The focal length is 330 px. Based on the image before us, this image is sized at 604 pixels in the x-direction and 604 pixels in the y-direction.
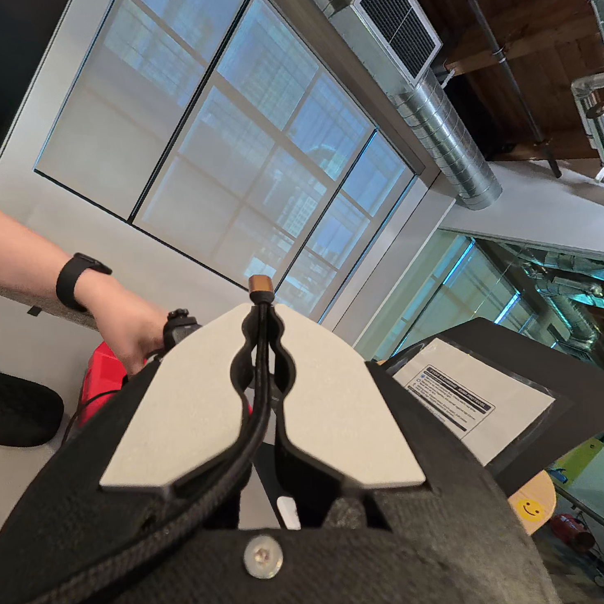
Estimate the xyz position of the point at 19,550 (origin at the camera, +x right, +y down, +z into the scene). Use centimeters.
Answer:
(-4.7, 4.1, 4.7)

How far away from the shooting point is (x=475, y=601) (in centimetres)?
4.5

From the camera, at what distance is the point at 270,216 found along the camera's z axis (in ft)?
10.741

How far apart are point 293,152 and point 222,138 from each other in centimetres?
68.4

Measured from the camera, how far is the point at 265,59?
283.2 cm

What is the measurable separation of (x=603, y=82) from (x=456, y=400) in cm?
253.5

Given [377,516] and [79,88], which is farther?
[79,88]

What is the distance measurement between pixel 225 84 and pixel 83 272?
2966 mm

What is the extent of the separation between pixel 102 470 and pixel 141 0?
327.8 centimetres

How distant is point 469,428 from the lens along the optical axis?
1.625 ft

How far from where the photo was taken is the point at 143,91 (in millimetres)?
2480

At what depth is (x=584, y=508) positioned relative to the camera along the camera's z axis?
2254mm

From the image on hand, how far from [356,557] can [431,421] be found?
39 mm

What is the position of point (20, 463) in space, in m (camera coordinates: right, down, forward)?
(-0.349, 0.200, 0.358)

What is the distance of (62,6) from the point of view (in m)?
1.071

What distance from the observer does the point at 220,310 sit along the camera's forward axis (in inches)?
127.80

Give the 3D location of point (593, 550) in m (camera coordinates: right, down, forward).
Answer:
(4.059, 3.540, 4.911)

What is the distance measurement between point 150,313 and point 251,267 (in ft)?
9.937

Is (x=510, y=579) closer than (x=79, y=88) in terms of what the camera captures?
Yes

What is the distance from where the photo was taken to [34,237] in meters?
0.350
